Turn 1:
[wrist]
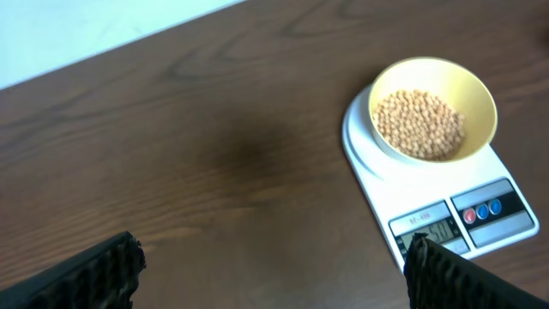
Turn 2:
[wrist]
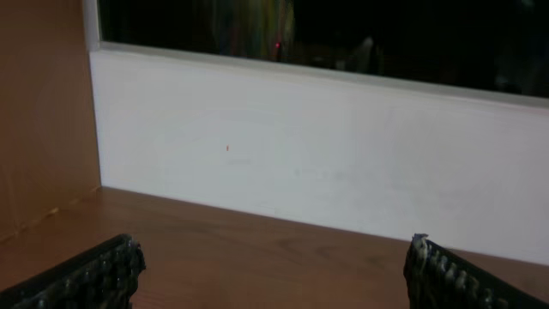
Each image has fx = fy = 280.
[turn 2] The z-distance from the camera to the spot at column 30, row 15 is 50 cm.
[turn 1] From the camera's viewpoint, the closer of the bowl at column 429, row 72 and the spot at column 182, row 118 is the bowl at column 429, row 72.
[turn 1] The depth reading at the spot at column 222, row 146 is 38 cm.
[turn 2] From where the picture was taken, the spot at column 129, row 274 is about 9 cm away.
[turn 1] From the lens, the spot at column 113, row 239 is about 8 cm away.
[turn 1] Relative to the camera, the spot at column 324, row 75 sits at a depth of 40 cm.
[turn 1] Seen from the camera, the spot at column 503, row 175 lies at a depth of 30 cm.
